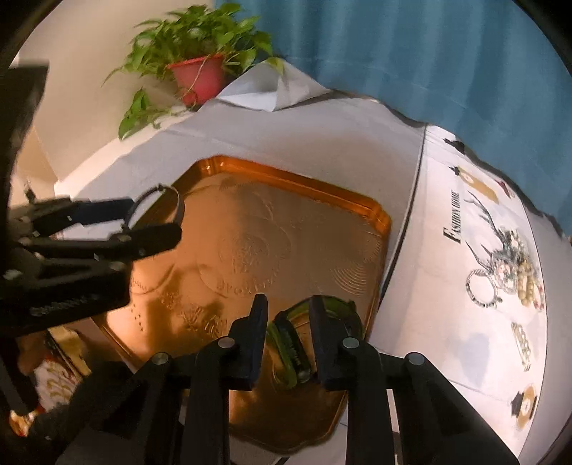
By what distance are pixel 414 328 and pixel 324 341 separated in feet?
0.43

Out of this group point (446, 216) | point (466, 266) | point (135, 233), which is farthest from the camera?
point (446, 216)

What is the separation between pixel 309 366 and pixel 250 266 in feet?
0.35

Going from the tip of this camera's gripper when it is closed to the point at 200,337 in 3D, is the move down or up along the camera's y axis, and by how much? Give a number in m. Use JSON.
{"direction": "down", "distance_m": 0.039}

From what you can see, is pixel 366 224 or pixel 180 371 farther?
pixel 366 224

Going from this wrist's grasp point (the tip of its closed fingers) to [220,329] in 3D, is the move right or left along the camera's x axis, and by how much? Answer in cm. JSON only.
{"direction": "left", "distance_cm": 5.4}

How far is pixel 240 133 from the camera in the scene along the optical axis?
0.35m

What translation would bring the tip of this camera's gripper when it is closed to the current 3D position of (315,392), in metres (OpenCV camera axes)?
(0.019, 0.071, 0.001)

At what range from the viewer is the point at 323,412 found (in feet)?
0.39

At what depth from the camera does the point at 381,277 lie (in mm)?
173

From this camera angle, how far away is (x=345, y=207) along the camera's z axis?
24.0 cm

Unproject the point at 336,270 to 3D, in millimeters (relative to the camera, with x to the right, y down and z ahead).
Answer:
(44, 25, 193)

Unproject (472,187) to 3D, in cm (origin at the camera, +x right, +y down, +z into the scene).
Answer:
(34.7, -10.2, 29.5)

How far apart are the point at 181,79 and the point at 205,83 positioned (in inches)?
2.63

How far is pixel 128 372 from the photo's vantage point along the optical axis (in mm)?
127

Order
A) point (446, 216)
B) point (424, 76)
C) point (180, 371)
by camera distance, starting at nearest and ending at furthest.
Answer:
point (180, 371)
point (446, 216)
point (424, 76)

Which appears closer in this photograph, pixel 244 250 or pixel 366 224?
pixel 244 250

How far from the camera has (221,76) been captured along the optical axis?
0.40 metres

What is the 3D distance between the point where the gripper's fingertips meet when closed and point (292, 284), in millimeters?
55

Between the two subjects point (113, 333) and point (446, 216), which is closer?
point (113, 333)

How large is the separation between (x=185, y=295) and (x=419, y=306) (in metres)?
0.21

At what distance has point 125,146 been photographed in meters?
0.37

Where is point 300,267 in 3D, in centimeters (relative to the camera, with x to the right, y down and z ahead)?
(1.2, 2.3, 19.4)

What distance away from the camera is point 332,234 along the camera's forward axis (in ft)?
0.71

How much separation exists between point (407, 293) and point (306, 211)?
134 millimetres

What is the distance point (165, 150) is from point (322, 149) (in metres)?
0.28

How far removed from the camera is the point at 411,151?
0.34 m
